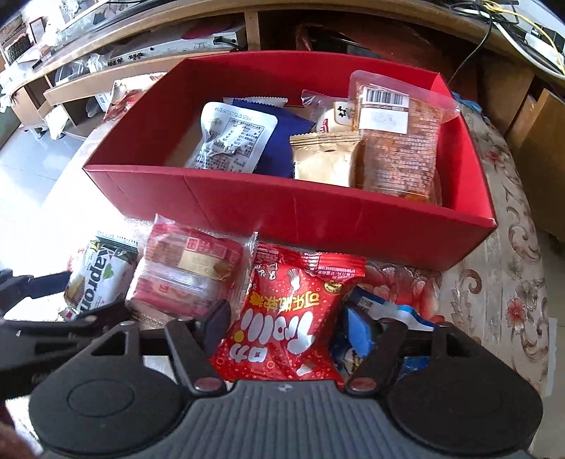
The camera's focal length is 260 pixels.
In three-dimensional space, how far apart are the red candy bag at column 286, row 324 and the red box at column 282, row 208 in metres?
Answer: about 0.063 meters
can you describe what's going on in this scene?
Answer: a black gripper is reaching over several small packaged items, including a shiny red one in the middle, on a floral-patterned surface. behind them is an open red box with more packets inside. there are shelves with cables and other clutter in the background.
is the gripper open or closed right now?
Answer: it looks open
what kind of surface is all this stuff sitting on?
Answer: it's on a table or similar surface with a pale, floral-patterned covering.
